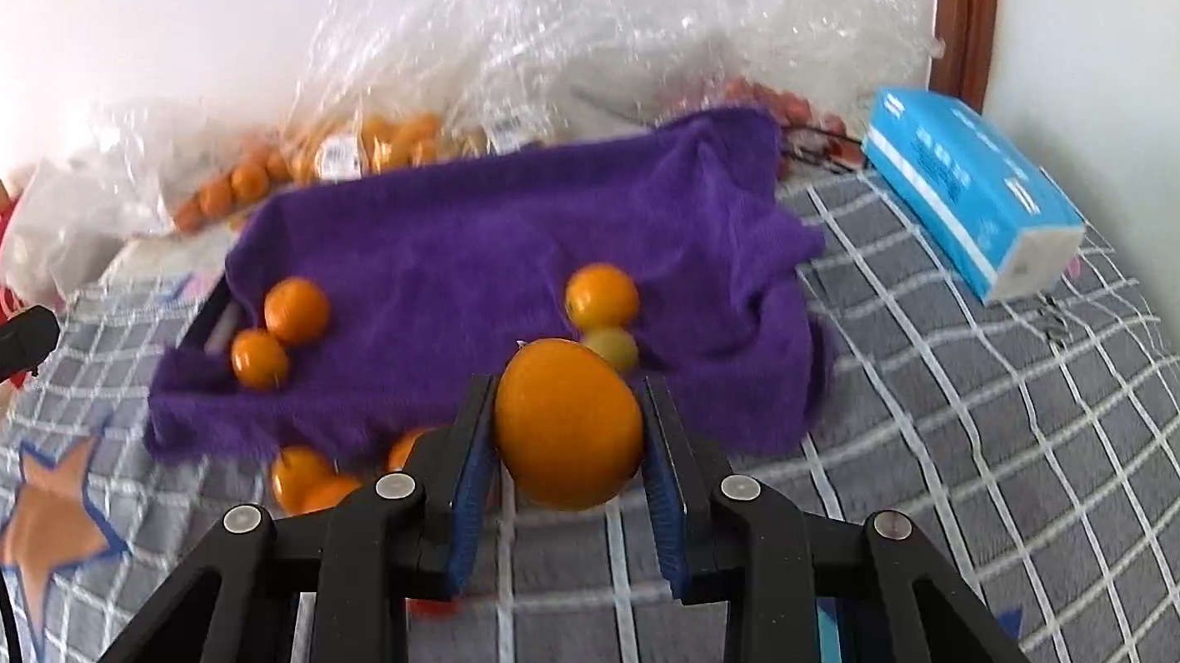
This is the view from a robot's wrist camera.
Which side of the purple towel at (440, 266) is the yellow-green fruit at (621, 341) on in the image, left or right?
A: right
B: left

A: right

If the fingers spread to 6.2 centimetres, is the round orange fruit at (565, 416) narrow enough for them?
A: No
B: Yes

B: Yes

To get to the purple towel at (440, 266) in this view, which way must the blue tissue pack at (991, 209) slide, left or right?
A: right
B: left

B: left

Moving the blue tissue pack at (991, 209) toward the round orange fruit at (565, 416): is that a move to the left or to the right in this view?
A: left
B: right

A: left

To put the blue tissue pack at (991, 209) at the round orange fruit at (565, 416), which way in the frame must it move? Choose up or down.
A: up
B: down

B: down

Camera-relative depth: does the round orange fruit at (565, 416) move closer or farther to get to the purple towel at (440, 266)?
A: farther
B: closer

A: farther

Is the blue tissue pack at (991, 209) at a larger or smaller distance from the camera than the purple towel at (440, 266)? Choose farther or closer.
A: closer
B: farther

A: closer

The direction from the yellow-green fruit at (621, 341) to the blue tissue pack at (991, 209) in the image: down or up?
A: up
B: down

A: up

